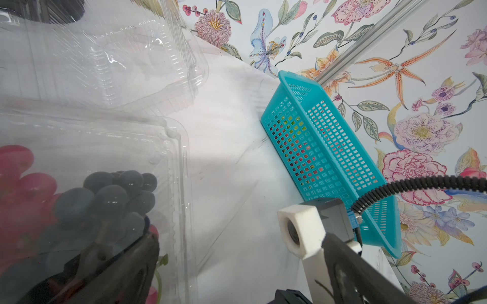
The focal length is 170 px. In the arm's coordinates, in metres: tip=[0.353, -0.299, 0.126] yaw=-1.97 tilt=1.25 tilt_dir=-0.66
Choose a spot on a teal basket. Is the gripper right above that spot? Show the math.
Teal basket: pixel (332, 168)
Spot straight below the gripper: (169, 267)
Gap right in the image ~ 0.199 m
Gap up in the image ~ 0.134 m
Image right, in the arm's axes = (cos(yaw), sin(yaw)) = (cos(-1.97), sin(-1.97)) = (-0.389, -0.921)
Image up, in the arm's axes = (-sin(yaw), cos(yaw)) = (0.921, -0.389)
Move = gap right * image right + gap up * image up = 0.199 * (-0.389, -0.921) + 0.134 * (0.921, -0.389) = (0.046, -0.235) m
Goal = tip + move = (0.353, -0.299) + (0.046, -0.235) = (0.399, -0.534) m
Length of the move = sqrt(0.046**2 + (-0.235)**2) = 0.239 m
Lined up (within 0.02 m)? 0.239 >= 0.02, so no
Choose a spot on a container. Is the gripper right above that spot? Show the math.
Container: pixel (63, 140)
Spot straight below the gripper: (169, 267)
Gap right in the image ~ -0.125 m
Gap up in the image ~ 0.085 m
Image right, in the arm's axes = (cos(yaw), sin(yaw)) = (cos(-1.97), sin(-1.97)) = (-0.389, -0.921)
Image up, in the arm's axes = (-sin(yaw), cos(yaw)) = (0.921, -0.389)
Move = gap right * image right + gap up * image up = -0.125 * (-0.389, -0.921) + 0.085 * (0.921, -0.389) = (0.127, 0.082) m
Goal = tip + move = (0.353, -0.299) + (0.127, 0.082) = (0.480, -0.217) m
Length of the move = sqrt(0.127**2 + 0.082**2) = 0.151 m
Lined up (within 0.02 m)? 0.151 >= 0.02, so no
